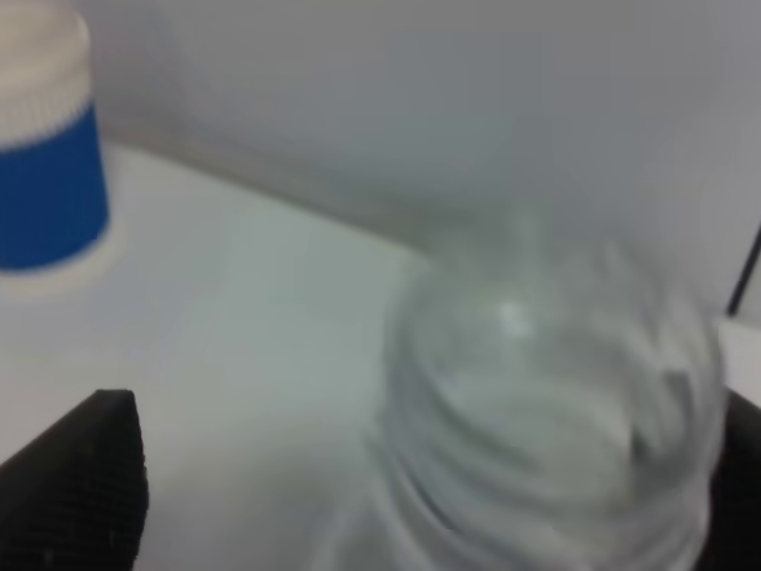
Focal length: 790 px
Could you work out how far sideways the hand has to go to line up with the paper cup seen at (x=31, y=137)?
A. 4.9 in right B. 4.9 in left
B

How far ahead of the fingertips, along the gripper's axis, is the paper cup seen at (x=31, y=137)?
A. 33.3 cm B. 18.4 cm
B

